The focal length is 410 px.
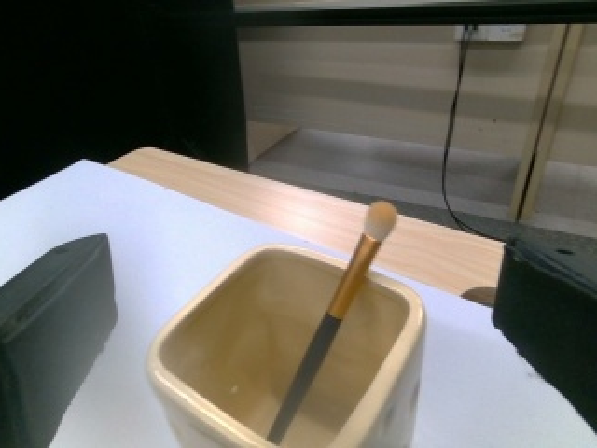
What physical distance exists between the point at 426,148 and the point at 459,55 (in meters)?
0.66

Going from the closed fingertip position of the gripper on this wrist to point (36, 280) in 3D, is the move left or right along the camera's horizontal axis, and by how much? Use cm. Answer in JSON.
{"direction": "left", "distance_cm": 4.5}

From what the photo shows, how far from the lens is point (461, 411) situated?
22.9 cm

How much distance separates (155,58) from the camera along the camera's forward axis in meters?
1.37

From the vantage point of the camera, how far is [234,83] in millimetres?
1265

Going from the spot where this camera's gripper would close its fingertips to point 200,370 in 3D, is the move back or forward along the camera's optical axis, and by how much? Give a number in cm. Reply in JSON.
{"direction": "forward", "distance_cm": 5.6}

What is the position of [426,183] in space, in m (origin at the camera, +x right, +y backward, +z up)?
(0.500, -1.644, 0.159)

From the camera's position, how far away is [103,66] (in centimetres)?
127.1

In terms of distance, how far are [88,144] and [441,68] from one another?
114.7 cm

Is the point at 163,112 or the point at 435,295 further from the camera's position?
the point at 163,112

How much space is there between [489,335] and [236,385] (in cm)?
16.9

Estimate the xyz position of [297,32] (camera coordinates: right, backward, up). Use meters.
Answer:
(-0.006, -1.426, 0.675)

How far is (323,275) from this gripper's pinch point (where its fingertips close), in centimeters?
6.6

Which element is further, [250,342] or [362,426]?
[250,342]

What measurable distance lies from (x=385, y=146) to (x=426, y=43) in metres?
0.71

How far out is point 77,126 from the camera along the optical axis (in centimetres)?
124.5

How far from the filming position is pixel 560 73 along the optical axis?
3.678ft

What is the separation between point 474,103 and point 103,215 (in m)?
1.17

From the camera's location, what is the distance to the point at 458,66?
1.22 m

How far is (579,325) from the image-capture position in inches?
2.97

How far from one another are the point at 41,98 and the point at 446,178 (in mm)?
1439

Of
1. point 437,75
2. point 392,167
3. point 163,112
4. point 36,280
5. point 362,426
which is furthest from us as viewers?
point 392,167

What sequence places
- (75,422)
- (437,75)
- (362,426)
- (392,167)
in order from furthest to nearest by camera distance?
(392,167) > (437,75) > (75,422) > (362,426)

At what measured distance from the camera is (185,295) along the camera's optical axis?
0.32 meters

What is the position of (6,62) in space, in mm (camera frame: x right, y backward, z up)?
(-794, -1028, 440)

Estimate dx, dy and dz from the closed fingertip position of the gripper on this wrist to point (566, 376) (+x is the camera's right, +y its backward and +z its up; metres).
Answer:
(0.050, 0.033, -0.020)

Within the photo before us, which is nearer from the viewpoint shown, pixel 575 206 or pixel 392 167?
pixel 575 206
